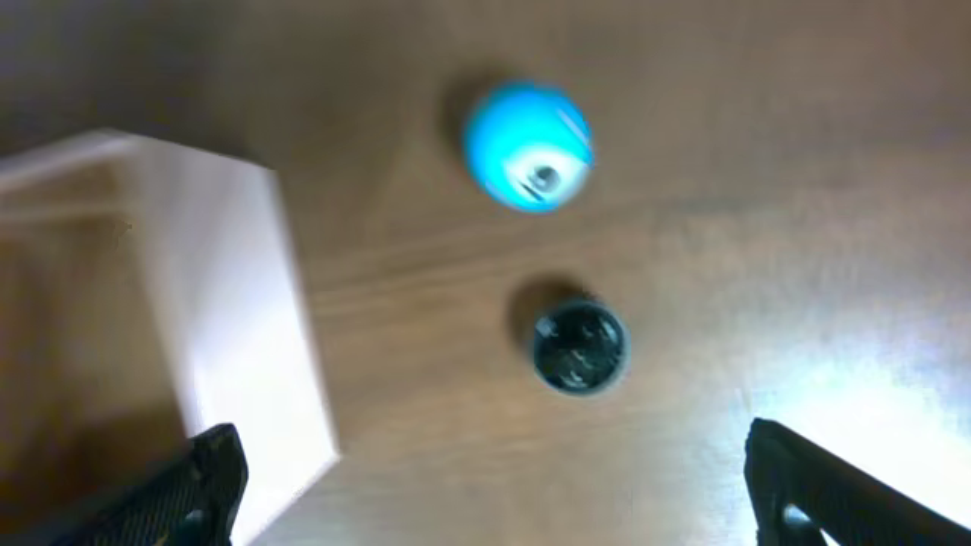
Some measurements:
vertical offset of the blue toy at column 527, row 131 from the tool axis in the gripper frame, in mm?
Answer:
The gripper should go 36 millimeters up.
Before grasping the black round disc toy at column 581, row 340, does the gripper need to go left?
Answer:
Nope
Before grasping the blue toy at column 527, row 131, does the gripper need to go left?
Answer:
Nope
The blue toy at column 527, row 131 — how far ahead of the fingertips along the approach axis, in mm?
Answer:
About 157 millimeters, forward only.
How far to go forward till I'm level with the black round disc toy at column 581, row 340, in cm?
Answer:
Around 14.7 centimeters to go.
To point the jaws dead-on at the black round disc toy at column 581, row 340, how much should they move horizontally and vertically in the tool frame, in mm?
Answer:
Move 51 millimeters right and 68 millimeters down.
